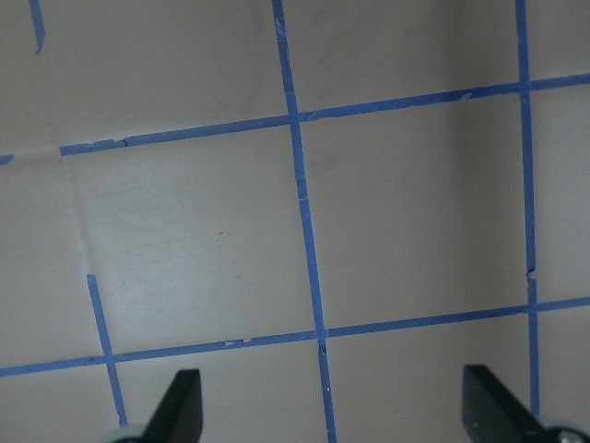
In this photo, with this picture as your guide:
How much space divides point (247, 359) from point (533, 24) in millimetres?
467

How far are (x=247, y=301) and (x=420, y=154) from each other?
0.248m

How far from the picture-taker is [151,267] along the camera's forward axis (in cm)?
47.7

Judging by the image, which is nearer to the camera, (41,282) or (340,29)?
(340,29)

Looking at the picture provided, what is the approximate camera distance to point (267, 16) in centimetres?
42.8

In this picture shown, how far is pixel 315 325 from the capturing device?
487mm

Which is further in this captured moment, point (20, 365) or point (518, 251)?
point (20, 365)

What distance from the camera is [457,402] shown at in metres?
0.503

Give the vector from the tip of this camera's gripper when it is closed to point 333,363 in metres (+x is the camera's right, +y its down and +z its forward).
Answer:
(0.030, 0.106, 0.336)

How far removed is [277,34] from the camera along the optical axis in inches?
16.99

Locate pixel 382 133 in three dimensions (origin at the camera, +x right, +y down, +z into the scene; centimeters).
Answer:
(8.9, -9.2, 44.8)

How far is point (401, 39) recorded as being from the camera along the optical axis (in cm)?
43.1

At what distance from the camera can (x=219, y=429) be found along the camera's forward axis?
1.684ft

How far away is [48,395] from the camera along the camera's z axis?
50.7cm

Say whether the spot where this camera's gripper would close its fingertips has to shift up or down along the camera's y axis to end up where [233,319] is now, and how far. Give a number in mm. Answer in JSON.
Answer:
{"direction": "down", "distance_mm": 54}

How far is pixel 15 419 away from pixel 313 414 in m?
0.361

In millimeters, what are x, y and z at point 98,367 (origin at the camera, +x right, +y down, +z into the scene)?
(-232, 171, 500)

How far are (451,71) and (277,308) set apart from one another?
0.312m

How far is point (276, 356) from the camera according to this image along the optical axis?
1.624ft

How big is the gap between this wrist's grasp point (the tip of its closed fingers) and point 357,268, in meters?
0.320

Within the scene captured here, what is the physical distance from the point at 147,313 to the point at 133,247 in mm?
77

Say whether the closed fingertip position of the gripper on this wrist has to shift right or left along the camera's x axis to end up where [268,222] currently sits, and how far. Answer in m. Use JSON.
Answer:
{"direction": "left", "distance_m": 0.042}

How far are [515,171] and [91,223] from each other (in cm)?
46.0

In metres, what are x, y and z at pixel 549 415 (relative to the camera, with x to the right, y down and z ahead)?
(0.300, 0.230, 0.505)
